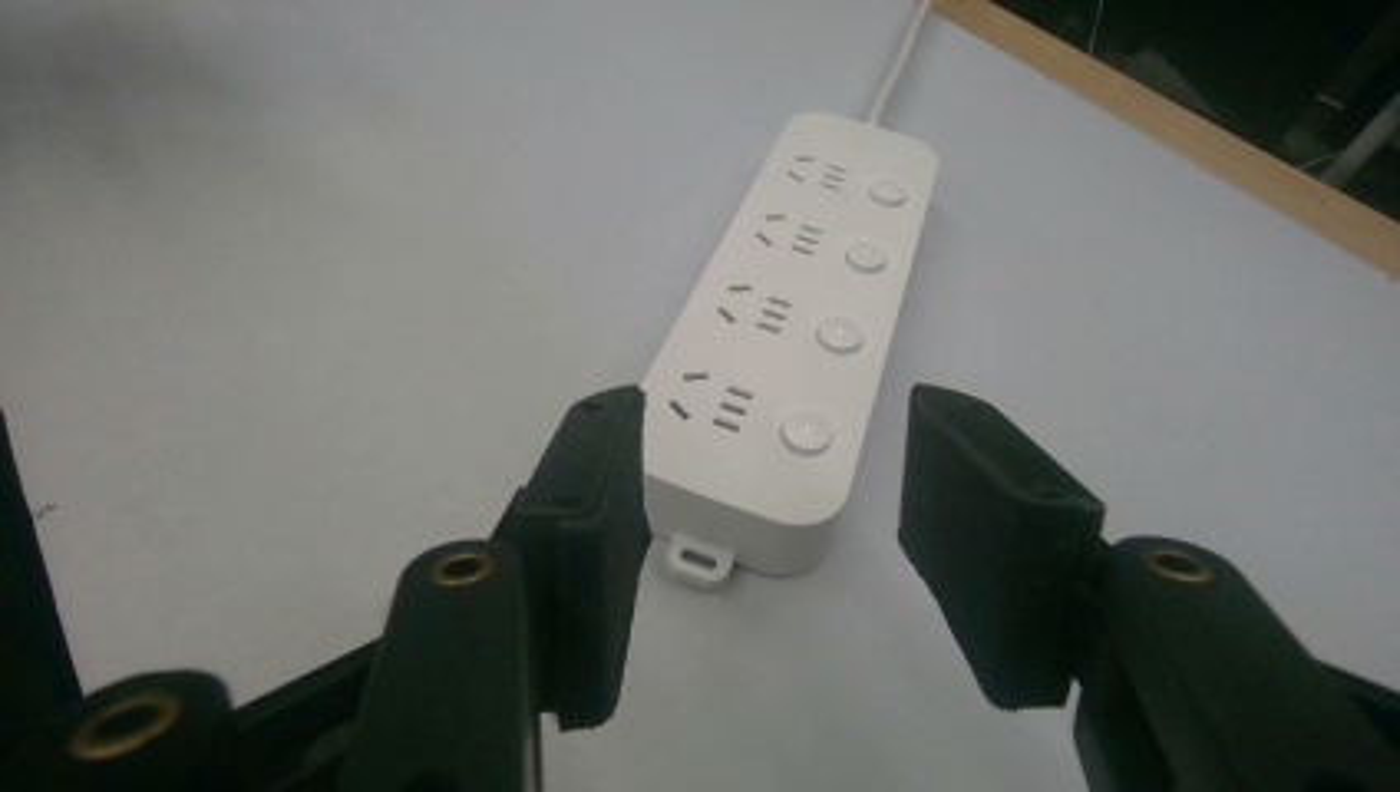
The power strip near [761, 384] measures 7 cm across.
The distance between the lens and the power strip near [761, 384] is 22 cm.
